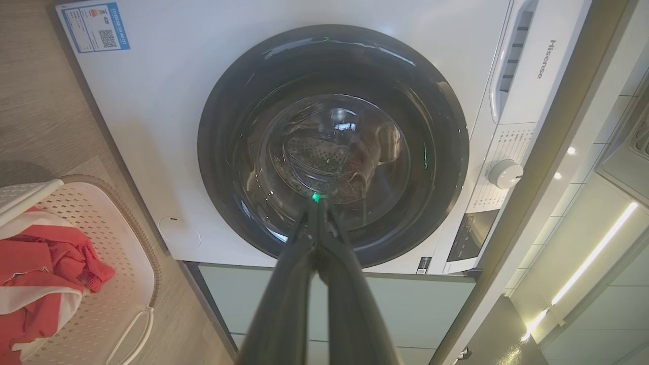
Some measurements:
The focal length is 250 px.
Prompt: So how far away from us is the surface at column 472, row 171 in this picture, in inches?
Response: Roughly 17.9 in.

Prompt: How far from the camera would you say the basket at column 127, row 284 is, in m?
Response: Roughly 0.458 m.

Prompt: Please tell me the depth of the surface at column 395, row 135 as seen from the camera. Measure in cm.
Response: Roughly 44.4 cm.

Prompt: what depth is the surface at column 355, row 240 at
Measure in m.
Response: Roughly 0.549 m.

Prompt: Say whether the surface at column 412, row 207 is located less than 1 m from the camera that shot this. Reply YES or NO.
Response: YES.

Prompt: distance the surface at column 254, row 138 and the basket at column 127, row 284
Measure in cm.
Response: Roughly 37.1 cm.

